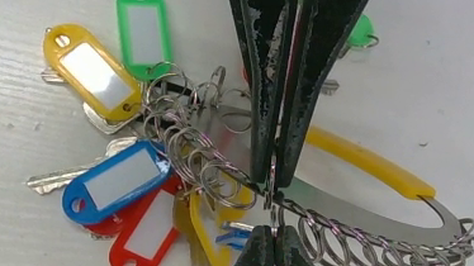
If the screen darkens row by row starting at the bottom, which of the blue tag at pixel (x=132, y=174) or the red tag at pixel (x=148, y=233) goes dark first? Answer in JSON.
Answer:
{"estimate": "the red tag"}
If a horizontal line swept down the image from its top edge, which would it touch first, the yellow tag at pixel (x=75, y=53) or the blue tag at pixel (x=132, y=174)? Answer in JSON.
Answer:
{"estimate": "the yellow tag"}
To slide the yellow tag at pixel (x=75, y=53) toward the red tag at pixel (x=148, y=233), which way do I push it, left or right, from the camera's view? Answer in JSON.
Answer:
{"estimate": "right"}
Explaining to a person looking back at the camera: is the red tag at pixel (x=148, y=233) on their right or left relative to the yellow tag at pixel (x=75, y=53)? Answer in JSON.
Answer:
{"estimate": "left"}
